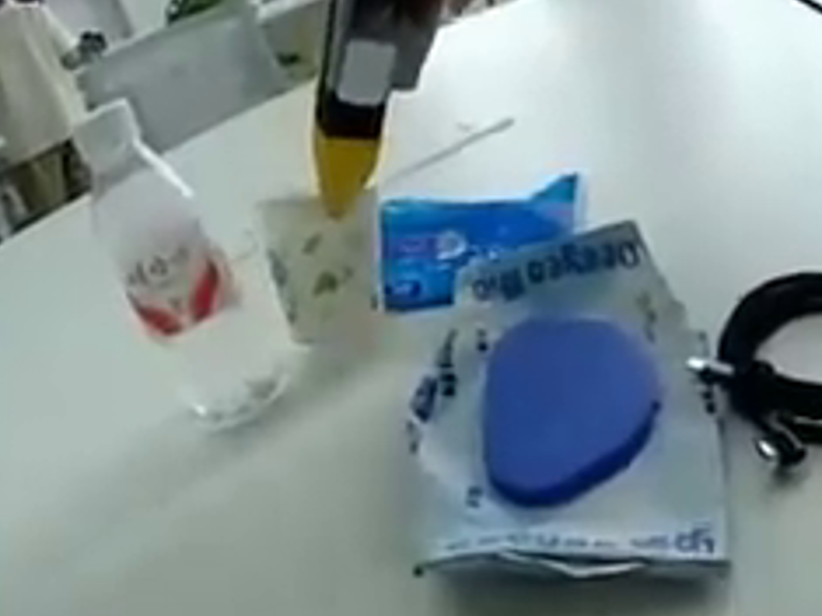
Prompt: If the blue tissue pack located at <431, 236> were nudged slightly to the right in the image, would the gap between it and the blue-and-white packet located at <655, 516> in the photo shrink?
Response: Yes.

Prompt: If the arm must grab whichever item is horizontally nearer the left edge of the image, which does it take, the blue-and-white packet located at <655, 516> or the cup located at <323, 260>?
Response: The cup.

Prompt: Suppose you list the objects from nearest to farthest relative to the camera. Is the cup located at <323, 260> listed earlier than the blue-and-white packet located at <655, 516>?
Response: No.

